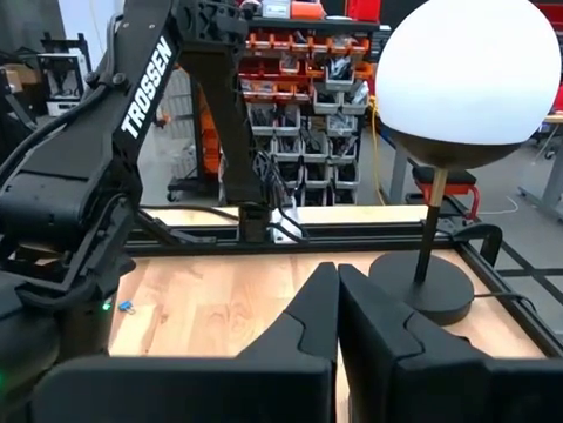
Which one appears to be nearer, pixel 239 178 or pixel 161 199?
pixel 239 178

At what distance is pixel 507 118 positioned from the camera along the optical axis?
1.231ft

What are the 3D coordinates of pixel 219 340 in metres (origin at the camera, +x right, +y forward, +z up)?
(-0.077, 0.480, -0.162)

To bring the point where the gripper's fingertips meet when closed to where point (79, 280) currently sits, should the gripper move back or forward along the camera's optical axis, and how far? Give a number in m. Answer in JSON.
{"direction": "forward", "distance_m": 0.119}

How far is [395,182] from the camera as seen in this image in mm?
2675

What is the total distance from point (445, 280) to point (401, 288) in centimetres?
7.3

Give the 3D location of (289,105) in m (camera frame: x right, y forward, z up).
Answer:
(0.046, 2.190, 0.612)

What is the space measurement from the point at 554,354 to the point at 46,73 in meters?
5.348

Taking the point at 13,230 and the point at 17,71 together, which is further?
the point at 17,71

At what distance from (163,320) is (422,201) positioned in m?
2.362

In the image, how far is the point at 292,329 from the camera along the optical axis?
6.6cm

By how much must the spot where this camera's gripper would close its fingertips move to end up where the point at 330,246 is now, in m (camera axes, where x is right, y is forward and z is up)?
(0.070, 0.550, -0.041)

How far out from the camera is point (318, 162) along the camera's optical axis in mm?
2271

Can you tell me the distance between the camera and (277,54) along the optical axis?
6.847ft

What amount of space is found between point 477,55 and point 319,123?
1.897 m

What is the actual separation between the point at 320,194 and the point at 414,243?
1.723 m

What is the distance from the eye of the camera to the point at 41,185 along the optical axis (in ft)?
0.797

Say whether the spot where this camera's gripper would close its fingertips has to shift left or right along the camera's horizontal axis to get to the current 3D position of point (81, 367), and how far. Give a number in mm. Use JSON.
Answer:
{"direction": "left", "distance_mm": 33}

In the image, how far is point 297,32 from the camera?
204.0cm

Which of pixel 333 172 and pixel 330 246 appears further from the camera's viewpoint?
pixel 333 172

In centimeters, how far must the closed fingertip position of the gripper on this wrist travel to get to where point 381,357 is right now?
4.4

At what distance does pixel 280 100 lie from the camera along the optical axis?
2169 mm

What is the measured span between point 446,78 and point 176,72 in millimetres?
2523

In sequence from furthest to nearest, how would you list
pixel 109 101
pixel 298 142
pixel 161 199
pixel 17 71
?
pixel 17 71
pixel 161 199
pixel 298 142
pixel 109 101

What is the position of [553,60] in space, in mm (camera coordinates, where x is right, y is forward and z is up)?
(274, 368, 152)

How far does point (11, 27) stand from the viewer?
435.5 centimetres

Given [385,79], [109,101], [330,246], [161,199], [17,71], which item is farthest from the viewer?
[17,71]
